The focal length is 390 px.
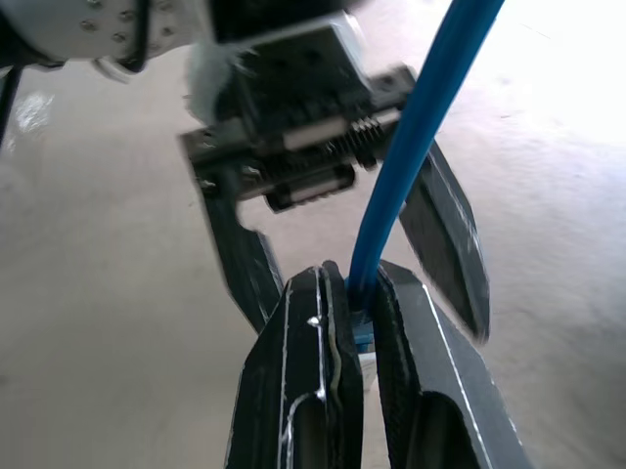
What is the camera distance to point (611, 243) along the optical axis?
16.7 cm

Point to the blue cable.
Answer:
(417,152)

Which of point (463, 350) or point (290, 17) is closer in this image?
point (463, 350)

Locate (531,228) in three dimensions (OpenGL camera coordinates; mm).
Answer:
(104, 3, -177)

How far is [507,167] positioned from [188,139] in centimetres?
16.2

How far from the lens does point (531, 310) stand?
152mm

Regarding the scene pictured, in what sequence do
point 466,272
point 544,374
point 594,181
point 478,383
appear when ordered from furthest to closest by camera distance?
1. point 594,181
2. point 544,374
3. point 466,272
4. point 478,383

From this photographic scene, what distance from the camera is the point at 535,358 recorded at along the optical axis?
14.0 cm

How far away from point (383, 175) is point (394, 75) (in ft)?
0.274

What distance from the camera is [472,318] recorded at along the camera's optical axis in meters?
0.109

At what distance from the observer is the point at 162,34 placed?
0.173m

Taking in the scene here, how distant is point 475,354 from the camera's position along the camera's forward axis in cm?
6.4

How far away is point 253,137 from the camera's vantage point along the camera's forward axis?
11.9cm

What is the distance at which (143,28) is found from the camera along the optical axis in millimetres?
169

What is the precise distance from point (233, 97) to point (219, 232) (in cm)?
4.4

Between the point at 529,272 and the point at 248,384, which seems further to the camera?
the point at 529,272

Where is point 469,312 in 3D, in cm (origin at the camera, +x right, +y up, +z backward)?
(4.6, -2.2, -11.0)

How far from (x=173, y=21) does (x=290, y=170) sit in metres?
0.097
